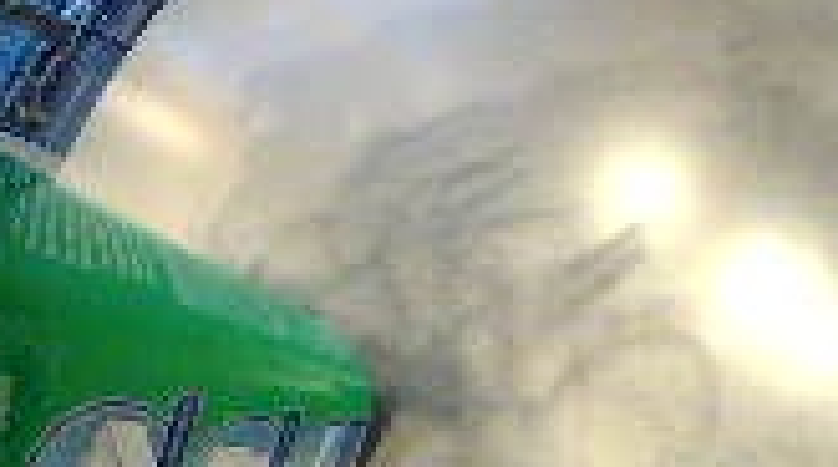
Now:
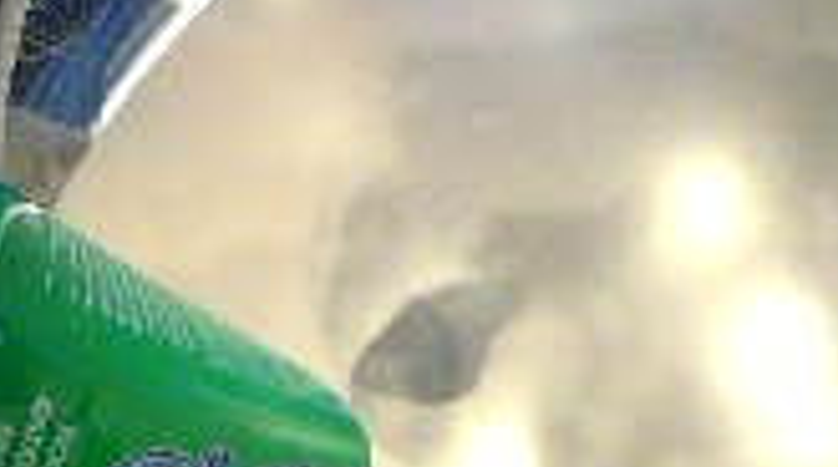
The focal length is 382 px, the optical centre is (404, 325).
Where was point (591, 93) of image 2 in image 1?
[423, 147]
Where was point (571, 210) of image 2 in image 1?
[445, 347]
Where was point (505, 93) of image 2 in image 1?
[313, 200]
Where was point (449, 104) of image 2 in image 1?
[254, 242]
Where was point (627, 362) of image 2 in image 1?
out of view
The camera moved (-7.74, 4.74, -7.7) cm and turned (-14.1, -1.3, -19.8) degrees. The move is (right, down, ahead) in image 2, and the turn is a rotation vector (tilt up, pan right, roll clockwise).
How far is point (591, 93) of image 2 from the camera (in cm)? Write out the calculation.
Match in image 1: (423, 147)
Lens distortion: too large to triangulate
Estimated depth ≈ 20.4 cm
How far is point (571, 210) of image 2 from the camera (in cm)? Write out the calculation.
Match in image 1: (445, 347)
Lens distortion: too large to triangulate
Estimated depth ≈ 20.6 cm
